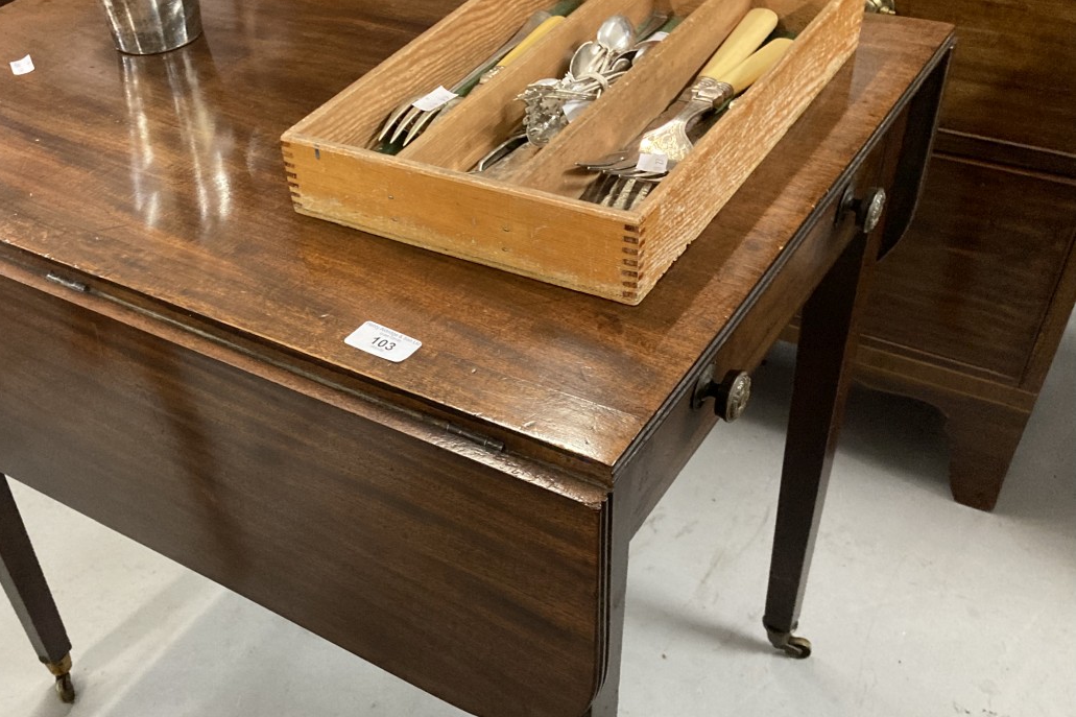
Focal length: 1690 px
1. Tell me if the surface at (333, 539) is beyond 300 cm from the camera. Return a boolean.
false
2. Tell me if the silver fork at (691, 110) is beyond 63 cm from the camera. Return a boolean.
true
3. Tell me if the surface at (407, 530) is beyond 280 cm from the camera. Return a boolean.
false
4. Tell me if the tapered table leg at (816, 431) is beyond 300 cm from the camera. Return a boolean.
false
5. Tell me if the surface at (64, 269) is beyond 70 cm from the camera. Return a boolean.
true
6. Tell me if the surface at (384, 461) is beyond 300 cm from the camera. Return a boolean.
false
